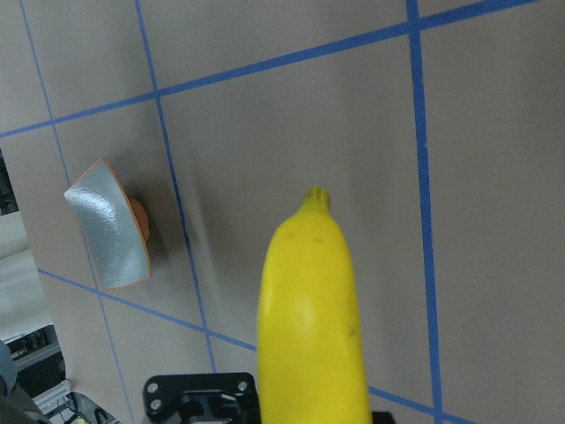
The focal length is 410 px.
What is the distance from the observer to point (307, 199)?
0.601 feet

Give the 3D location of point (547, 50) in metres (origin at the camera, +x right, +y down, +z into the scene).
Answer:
(0.195, -0.118, 0.298)

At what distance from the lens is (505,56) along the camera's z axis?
31.6 cm

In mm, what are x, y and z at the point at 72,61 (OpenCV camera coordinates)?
(-385, -274, 745)

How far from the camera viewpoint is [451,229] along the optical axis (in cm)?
38.0

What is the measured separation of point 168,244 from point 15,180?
2.316ft

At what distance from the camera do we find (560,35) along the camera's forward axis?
11.44 inches

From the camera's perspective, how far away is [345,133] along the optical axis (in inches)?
16.69

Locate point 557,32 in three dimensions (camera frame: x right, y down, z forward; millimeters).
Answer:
(198, -128, 291)

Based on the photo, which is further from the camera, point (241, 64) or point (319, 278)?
point (241, 64)

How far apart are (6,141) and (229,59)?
35.40 inches

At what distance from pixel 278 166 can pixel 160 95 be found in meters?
0.24

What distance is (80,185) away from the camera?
2.396 ft

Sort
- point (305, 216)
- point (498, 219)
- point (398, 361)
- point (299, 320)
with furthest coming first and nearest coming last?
1. point (398, 361)
2. point (498, 219)
3. point (305, 216)
4. point (299, 320)

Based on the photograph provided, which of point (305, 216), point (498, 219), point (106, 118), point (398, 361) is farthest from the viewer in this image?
point (106, 118)

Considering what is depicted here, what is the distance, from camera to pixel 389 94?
0.38m

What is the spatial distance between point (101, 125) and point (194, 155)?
0.849 ft

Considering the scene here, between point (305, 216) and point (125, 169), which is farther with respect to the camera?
point (125, 169)

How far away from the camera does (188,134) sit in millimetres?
589

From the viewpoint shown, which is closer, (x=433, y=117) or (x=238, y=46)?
(x=433, y=117)

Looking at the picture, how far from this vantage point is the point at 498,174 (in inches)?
13.45

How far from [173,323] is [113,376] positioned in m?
0.42

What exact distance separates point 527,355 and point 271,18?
42.1 cm
